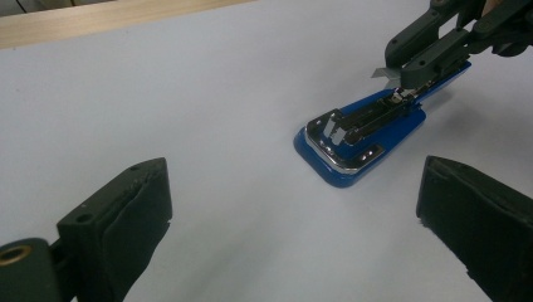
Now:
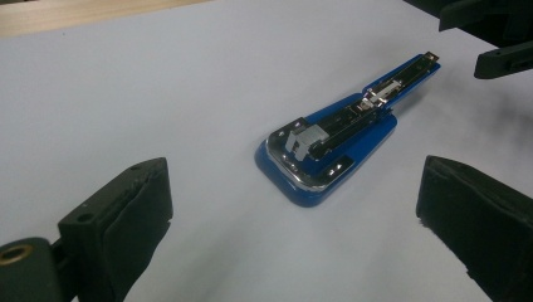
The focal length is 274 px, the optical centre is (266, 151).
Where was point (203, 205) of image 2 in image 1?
[250, 181]
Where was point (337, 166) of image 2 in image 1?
[369, 152]
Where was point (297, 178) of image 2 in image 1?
[333, 160]
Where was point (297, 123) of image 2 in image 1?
[332, 114]
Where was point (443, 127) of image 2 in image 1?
[471, 123]
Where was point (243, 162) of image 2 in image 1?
[283, 147]
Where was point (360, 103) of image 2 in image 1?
[391, 97]
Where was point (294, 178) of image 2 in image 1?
[330, 160]
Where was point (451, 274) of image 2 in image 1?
hidden
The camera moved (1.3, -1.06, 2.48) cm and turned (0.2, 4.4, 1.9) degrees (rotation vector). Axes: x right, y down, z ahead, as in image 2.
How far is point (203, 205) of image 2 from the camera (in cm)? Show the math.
Same point in image 1: (250, 181)
Lens distortion: small
Without the rotation = (250, 181) rotated by (-0.2, -4.4, -1.9) degrees = (230, 183)
Shift in x = 230 - 203 = 27 px
Pixels from centre = 230 - 266 = -36 px
Depth = (focal length * move right - pixels from centre * move ahead) / shift = (274 * 1.3 - (-36) * 2.48) / 27 = (356.2 - (-89.28)) / 27 = 445.48 / 27 = 16.5 cm
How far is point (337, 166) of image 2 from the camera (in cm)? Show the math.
Same point in image 1: (369, 152)
Lens distortion: small
Without the rotation = (369, 152) rotated by (-0.2, -4.4, -1.9) degrees = (346, 150)
Shift in y = 150 - 166 = -16 px
Pixels from centre = 150 - 151 = -1 px
Depth = (focal length * move down - pixels from centre * move ahead) / shift = (274 * (-1.06) - (-1) * 2.48) / (-16) = (-290.44 - (-2.48)) / (-16) = -287.96 / (-16) = 18.0 cm
